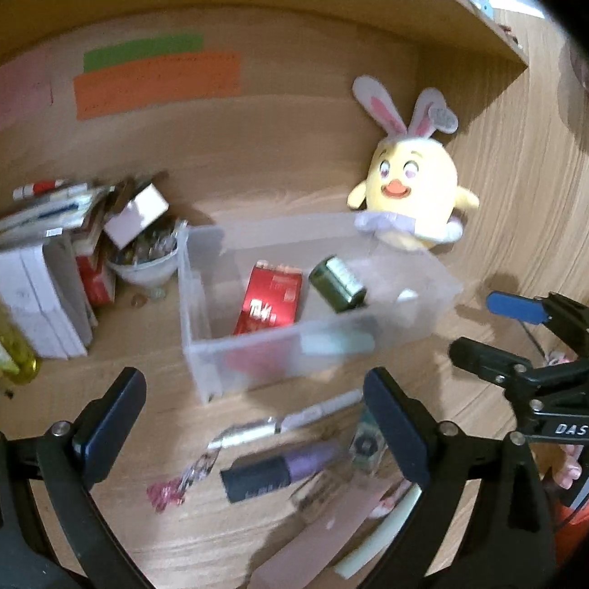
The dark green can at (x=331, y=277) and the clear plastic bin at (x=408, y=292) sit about 9 cm from each other.
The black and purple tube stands 3 cm high.
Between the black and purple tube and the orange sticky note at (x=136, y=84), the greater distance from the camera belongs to the orange sticky note.
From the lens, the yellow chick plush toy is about 31 cm away.
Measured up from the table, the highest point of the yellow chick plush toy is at 24 cm.
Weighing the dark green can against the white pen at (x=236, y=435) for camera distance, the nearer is the white pen.
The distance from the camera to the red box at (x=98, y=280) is 27 cm.
